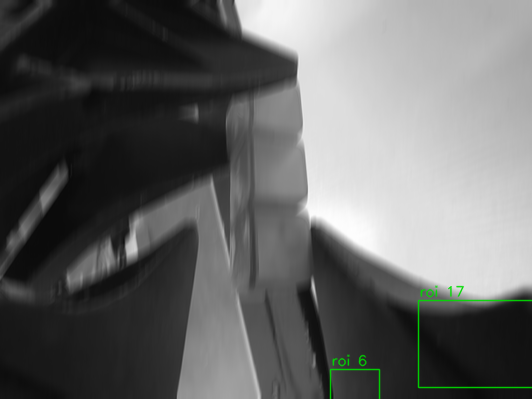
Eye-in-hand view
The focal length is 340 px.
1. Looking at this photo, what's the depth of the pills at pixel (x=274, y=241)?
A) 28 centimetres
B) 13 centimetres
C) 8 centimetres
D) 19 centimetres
B
